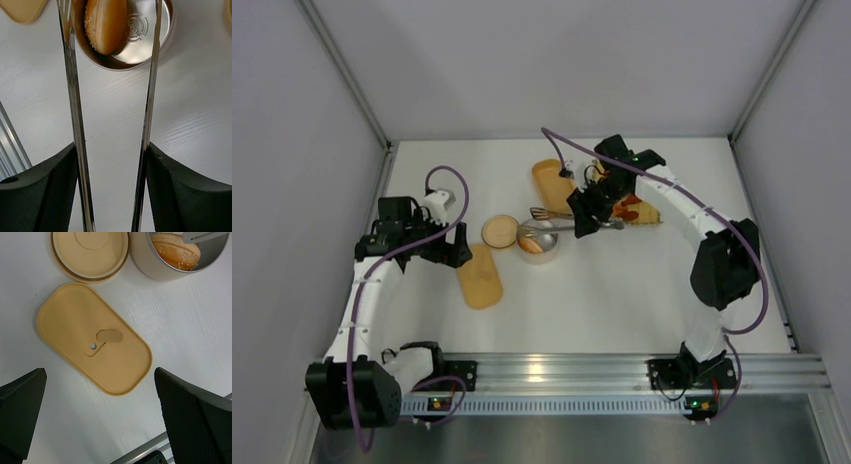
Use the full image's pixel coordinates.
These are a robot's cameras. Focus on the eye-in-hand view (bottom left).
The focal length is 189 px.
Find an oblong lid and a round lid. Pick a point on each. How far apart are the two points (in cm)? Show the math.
Oblong lid: at (95, 345), depth: about 28.8 cm
Round lid: at (90, 252), depth: about 26.7 cm
Offset in the image plane: about 13.3 cm
Depth offset = 28.8 - 26.7 = 2.1 cm
Distance = sqrt(offset in the image plane^2 + depth offset^2) = sqrt(13.3^2 + 2.1^2) = 13.5 cm
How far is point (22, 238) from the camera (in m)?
0.255
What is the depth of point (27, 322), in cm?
27.0
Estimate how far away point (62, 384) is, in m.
0.289
